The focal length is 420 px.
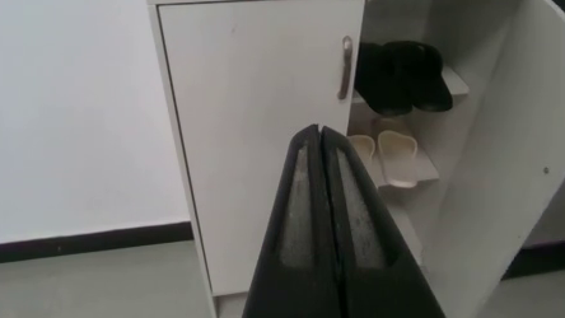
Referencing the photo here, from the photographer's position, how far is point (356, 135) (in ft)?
2.822

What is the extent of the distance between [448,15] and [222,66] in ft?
1.562

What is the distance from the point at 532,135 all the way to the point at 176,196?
0.776 meters

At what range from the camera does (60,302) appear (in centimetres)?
100.9

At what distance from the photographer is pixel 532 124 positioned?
0.576 m

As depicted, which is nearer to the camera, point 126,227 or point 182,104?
point 182,104

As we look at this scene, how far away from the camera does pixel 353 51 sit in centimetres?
53.7

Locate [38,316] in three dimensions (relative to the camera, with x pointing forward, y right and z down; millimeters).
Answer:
(983, -578, 373)

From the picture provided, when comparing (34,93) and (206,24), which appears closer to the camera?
(206,24)

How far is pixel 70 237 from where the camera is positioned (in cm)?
106.2

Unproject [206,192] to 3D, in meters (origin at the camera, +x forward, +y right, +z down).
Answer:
(0.655, -0.119, 0.053)

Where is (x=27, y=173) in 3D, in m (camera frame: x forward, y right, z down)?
(0.918, -0.564, 0.033)

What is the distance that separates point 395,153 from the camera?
0.879 metres

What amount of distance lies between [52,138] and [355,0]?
698mm

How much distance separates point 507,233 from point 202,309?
0.694 meters

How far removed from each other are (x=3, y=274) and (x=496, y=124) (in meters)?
1.180

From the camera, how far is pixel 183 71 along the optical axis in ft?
1.680

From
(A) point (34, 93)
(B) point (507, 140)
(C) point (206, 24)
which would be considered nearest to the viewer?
(C) point (206, 24)

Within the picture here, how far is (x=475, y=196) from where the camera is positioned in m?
0.742

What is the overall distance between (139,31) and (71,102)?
0.687ft

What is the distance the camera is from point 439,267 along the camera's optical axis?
0.883 m

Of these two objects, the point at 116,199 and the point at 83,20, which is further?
the point at 116,199

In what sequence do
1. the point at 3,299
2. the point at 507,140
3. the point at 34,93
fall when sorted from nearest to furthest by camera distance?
1. the point at 507,140
2. the point at 34,93
3. the point at 3,299
